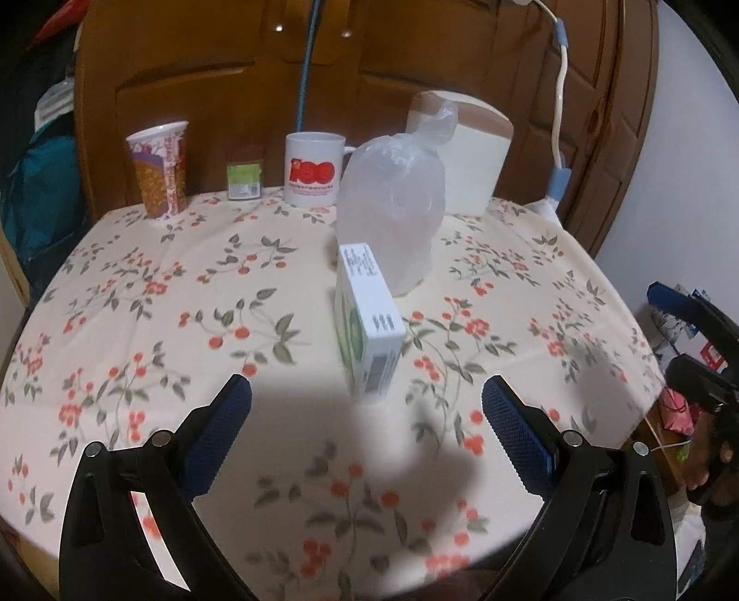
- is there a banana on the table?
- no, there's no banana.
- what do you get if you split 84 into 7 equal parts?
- each part is 12.
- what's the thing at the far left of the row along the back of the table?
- it's a tall paper cup with a colorful printed design.
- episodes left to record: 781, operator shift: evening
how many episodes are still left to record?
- there are 781 episodes left to record.
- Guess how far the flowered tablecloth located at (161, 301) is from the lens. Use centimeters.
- 20.7 cm.
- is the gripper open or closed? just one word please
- open
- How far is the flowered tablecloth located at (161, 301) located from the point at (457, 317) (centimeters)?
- 27.0 cm.
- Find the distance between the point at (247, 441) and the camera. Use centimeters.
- 14.1 cm.
